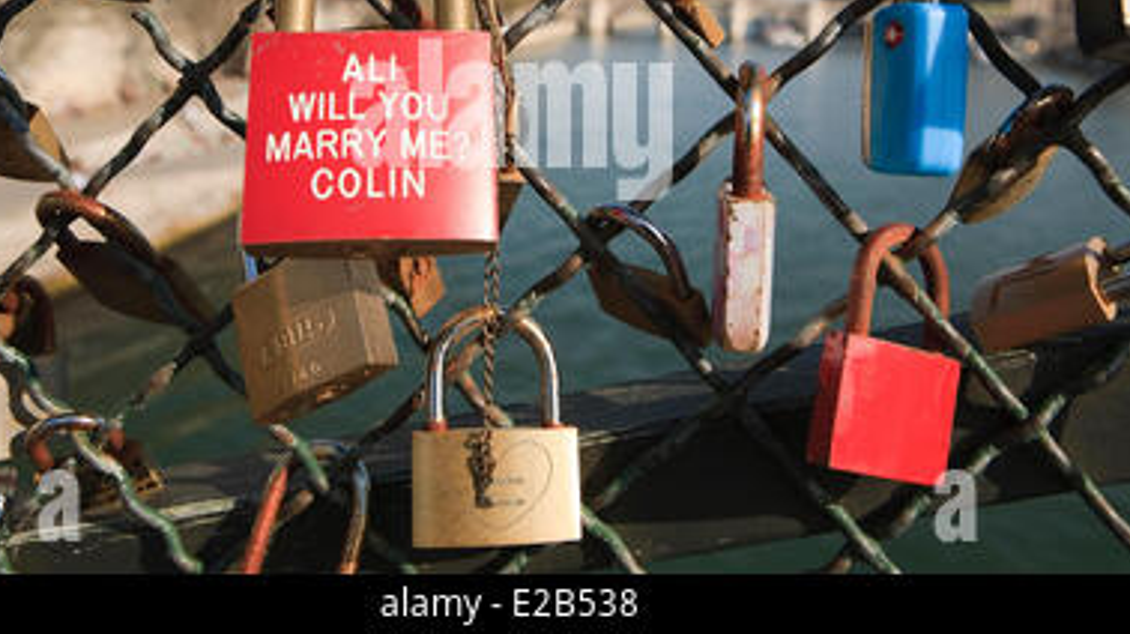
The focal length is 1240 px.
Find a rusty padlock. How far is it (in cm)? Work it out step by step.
Pixel: (745, 231)
Edges: (739, 351), (751, 64)
Span in the image = √((751 − 739)² + (351 − 64)²) = 287 px
True span ≈ 6.6 cm
Distance = focal length × true span ÷ span in the image = 1240 × 6.6 ÷ 287 = 28.5 cm
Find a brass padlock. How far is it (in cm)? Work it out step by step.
Pixel: (512, 453)
Edges: (488, 309), (497, 545)
Span in the image = √((497 − 488)² + (545 − 309)²) = 236 px
True span ≈ 5.7 cm
Distance = focal length × true span ÷ span in the image = 1240 × 5.7 ÷ 236 = 29.9 cm
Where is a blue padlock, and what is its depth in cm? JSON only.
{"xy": [916, 82], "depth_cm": 28.7}
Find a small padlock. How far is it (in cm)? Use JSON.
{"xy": [369, 106], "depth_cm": 26.3}
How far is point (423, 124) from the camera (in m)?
0.264
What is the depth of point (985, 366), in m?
0.319
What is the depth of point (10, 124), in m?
0.327
